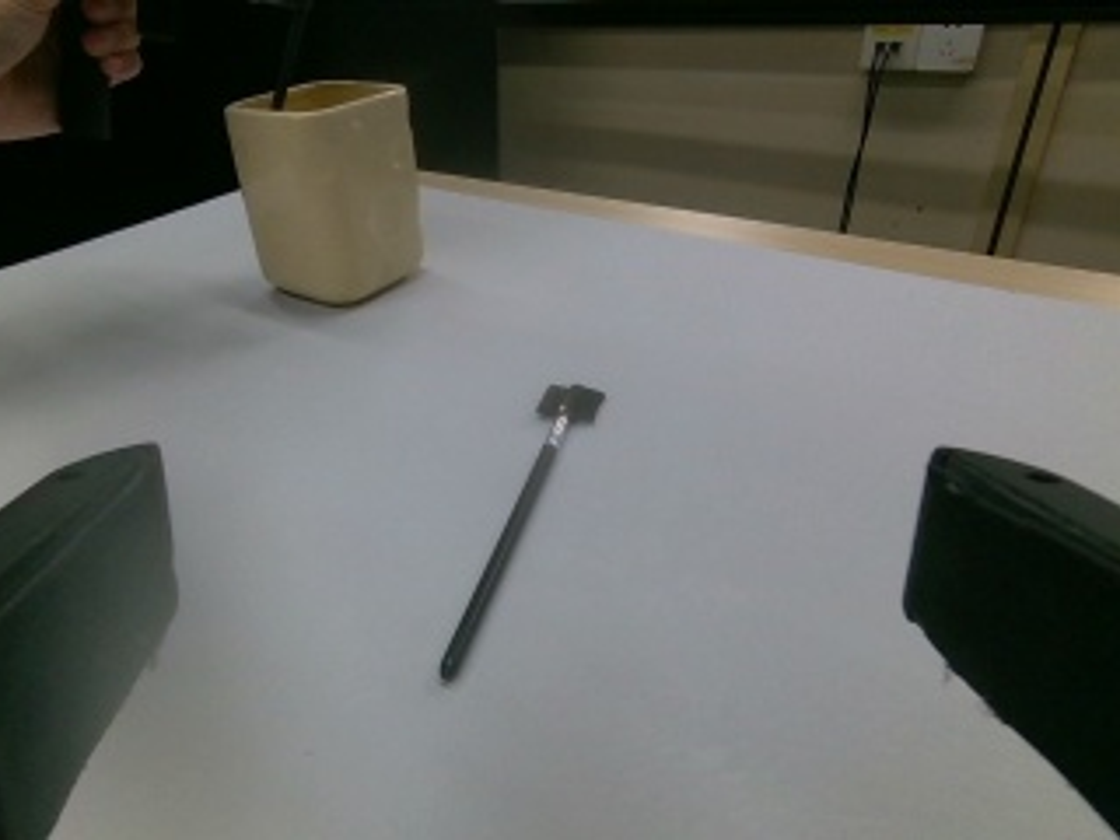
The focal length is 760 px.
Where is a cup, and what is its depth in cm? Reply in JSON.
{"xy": [323, 152], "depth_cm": 39.2}
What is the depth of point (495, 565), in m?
0.253
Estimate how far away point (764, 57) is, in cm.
137.1
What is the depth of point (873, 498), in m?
0.267
